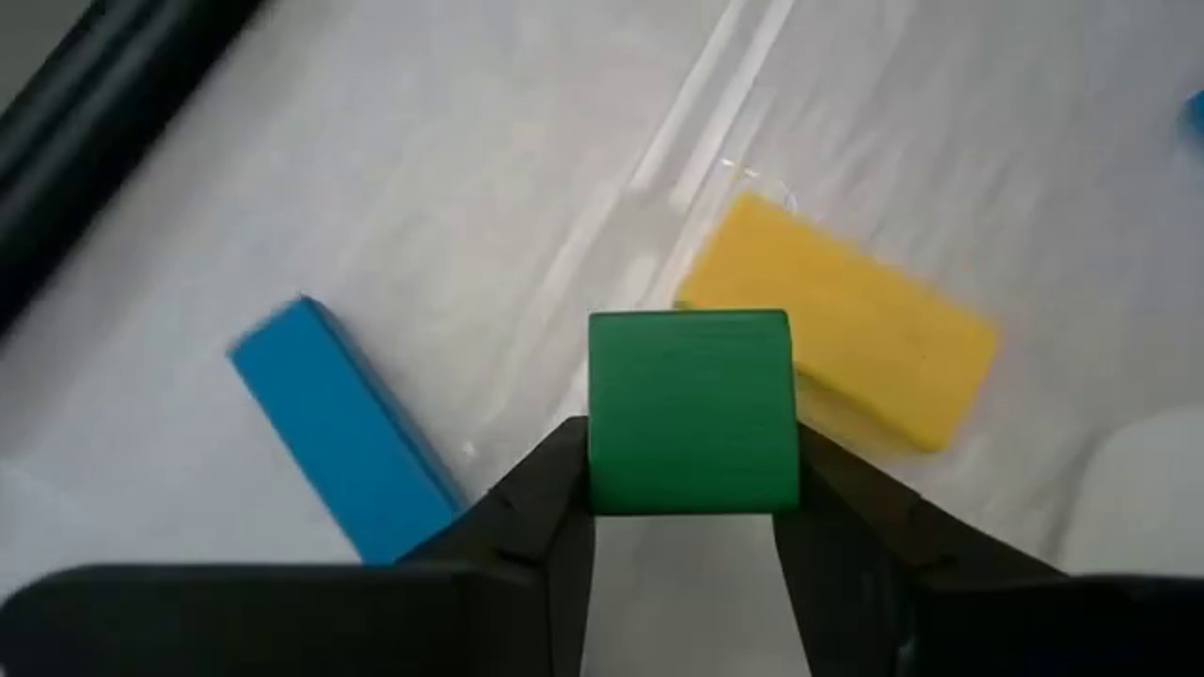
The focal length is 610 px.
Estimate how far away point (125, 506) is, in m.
0.153
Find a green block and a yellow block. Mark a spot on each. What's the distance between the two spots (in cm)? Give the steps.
Green block: pixel (691, 412), depth ≈ 8.4 cm
Yellow block: pixel (841, 343), depth ≈ 12.0 cm
Offset in the image plane ≈ 3.6 cm
Depth offset = 12.0 - 8.4 = 3.6 cm
Distance = √(offset in the image plane² + depth offset²) = √(3.6² + 3.6²) = 5.1 cm
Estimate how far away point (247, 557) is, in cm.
14.8
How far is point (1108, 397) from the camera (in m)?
0.143
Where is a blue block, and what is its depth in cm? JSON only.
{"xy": [348, 431], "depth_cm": 13.8}
